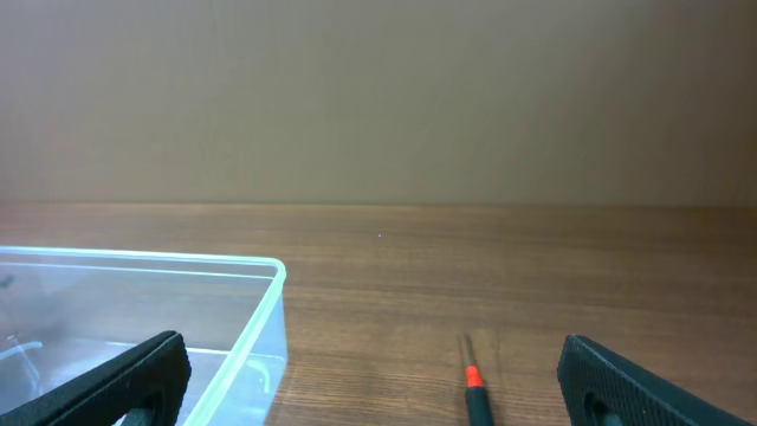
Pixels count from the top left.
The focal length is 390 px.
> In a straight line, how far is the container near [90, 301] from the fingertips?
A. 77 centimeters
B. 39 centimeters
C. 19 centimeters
B
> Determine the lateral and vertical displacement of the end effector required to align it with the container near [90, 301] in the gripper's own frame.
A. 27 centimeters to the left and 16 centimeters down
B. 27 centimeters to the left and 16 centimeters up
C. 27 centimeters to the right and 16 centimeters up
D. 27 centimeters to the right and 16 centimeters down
A
